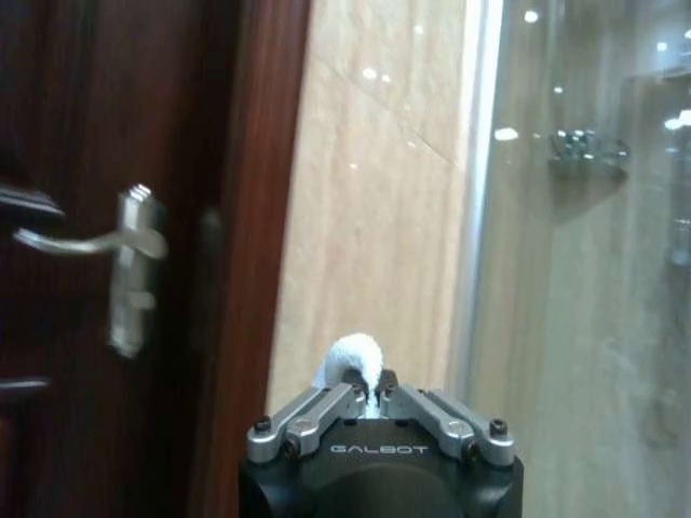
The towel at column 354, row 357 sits 17.5 centimetres from the camera.
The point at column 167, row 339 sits 40.3 centimetres from the camera.
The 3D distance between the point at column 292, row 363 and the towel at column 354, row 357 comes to 26.4 centimetres.
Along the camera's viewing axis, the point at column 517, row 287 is 70.0 centimetres out.
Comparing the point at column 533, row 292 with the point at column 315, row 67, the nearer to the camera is the point at column 315, row 67.
